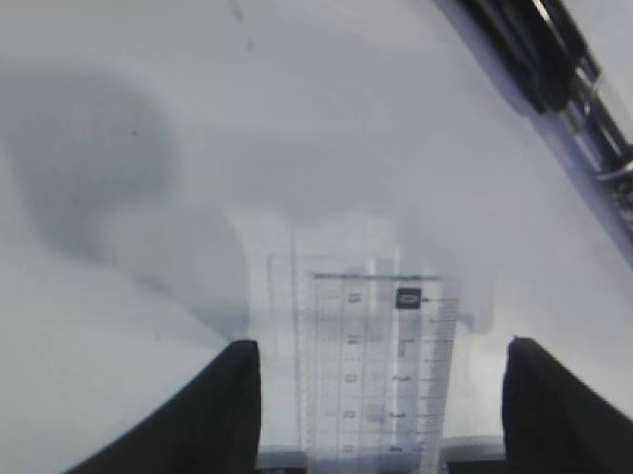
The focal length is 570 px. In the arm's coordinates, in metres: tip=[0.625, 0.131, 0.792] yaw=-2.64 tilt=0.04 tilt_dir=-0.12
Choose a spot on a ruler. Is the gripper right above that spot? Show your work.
Ruler: pixel (377, 327)
Where the gripper would land: (384, 339)
Offset right in the picture ≈ -0.002 m
Offset up in the picture ≈ 0.003 m
Picture right, in the arm's axes = (cos(yaw), sin(yaw)) = (cos(-2.64), sin(-2.64)) = (-0.877, -0.481)
Picture up, in the arm's axes = (-sin(yaw), cos(yaw)) = (0.481, -0.877)
Move = offset right × picture right + offset up × picture up = -0.002 × (-0.877, -0.481) + 0.003 × (0.481, -0.877) = (0.003, -0.002) m
Target = tip + move = (0.625, 0.131) + (0.003, -0.002) = (0.628, 0.129) m
Length of the move = √(0.003² + (-0.002)²) = 0.004 m
Lined up (within 0.02 m)? 0.004 < 0.02, so yes
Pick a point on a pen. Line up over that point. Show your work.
Pen: pixel (516, 6)
Where the gripper would land: (384, 339)
Offset right in the picture ≈ 0.023 m
Offset up in the picture ≈ 0.074 m
Picture right, in the arm's axes = (cos(yaw), sin(yaw)) = (cos(-2.64), sin(-2.64)) = (-0.877, -0.481)
Picture up, in the arm's axes = (-sin(yaw), cos(yaw)) = (0.481, -0.877)
Move = offset right × picture right + offset up × picture up = 0.023 × (-0.877, -0.481) + 0.074 × (0.481, -0.877) = (0.015, -0.076) m
Target = tip + move = (0.625, 0.131) + (0.015, -0.076) = (0.640, 0.055) m
Length of the move = √(0.015² + (-0.076)²) = 0.077 m
Already lined up (within 0.02 m)? 0.077 ≥ 0.02, so no
